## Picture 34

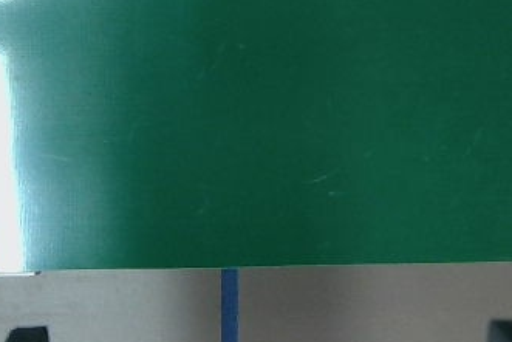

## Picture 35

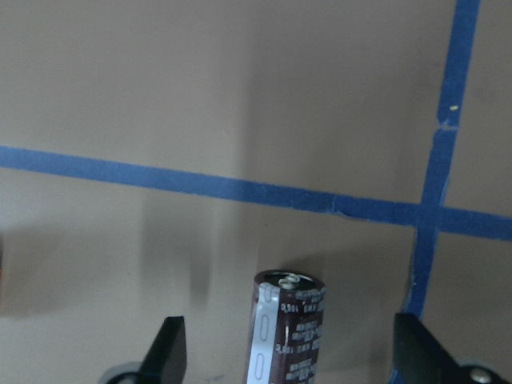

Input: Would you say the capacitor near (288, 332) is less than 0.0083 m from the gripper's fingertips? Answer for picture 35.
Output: No
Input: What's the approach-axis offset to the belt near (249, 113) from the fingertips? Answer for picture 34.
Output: 0.190 m
